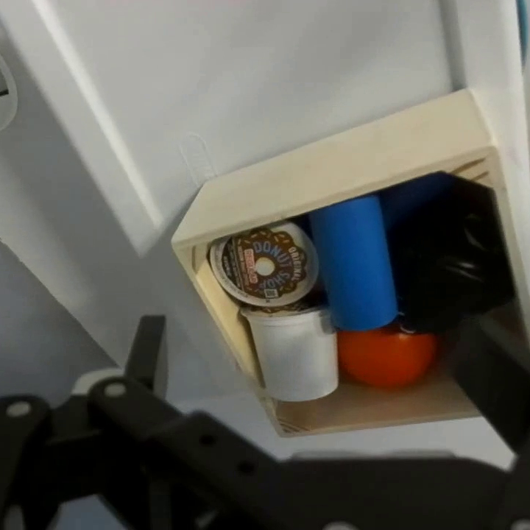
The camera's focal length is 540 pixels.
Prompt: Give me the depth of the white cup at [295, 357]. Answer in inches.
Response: 9.9 inches or so.

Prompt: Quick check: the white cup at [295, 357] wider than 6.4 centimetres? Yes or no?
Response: no

